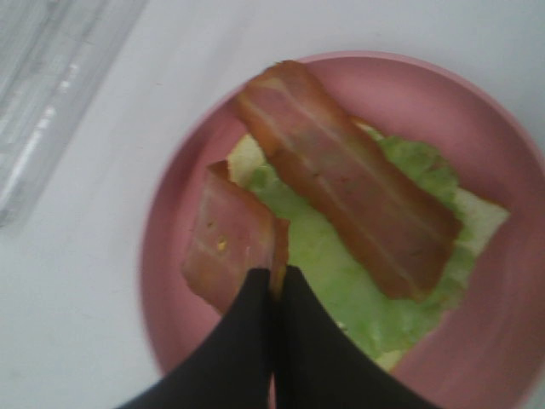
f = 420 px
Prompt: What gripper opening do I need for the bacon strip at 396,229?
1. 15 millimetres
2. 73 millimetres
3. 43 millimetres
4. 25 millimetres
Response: 3

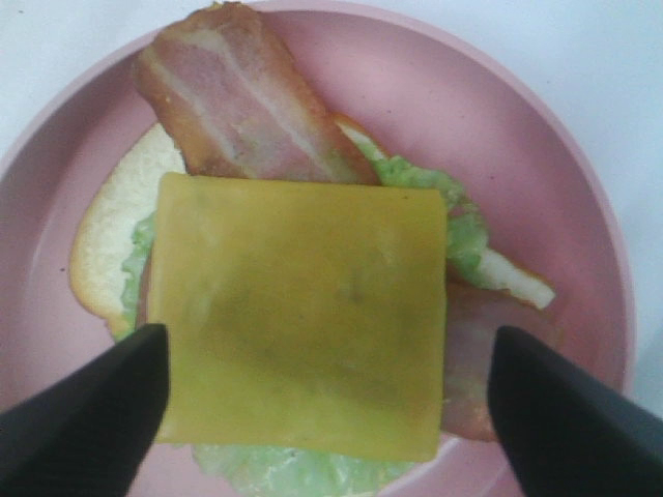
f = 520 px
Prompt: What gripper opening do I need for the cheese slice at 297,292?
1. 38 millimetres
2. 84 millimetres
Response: 2

